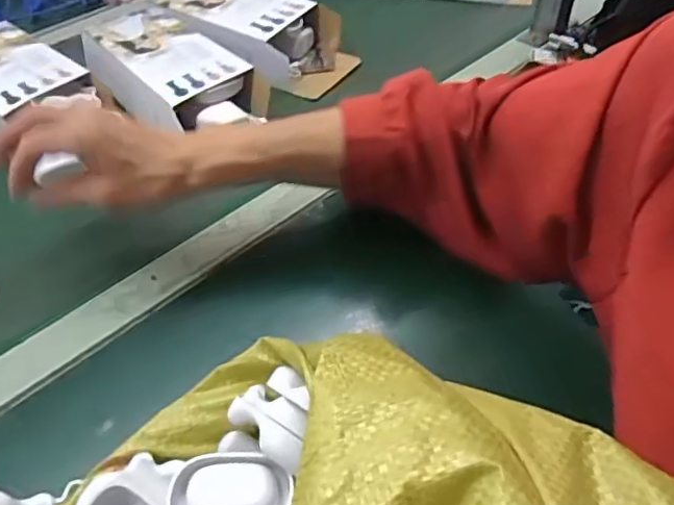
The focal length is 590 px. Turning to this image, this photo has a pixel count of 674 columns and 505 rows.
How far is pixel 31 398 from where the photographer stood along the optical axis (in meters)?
0.386

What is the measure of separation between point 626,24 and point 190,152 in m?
0.481

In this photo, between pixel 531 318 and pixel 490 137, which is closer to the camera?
pixel 490 137

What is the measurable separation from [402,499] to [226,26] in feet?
1.842

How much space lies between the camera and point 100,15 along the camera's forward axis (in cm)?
74.2

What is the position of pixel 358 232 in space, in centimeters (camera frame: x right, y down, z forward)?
(1.7, -1.6, 48.0)

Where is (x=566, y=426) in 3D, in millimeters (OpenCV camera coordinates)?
(88, 67, 244)

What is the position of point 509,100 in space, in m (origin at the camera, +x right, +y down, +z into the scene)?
(0.106, -0.095, 0.373)

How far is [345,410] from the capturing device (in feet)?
0.747

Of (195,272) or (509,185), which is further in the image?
(195,272)

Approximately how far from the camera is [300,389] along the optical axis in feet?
1.045

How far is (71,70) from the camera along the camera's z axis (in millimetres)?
561

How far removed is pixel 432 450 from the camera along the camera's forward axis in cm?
20.8

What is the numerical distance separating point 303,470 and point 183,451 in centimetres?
15.4

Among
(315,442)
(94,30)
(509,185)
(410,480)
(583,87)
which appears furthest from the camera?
(94,30)

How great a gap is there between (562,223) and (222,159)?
21.7 cm

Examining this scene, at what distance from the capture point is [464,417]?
0.732 feet

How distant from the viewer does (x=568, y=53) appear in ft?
2.145

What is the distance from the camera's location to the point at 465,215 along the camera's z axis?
402 millimetres

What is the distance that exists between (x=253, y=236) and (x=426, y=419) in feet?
0.937

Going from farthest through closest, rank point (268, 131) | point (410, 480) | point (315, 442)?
point (268, 131) > point (315, 442) > point (410, 480)

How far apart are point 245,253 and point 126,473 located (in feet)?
0.629

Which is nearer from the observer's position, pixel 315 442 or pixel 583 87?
pixel 315 442
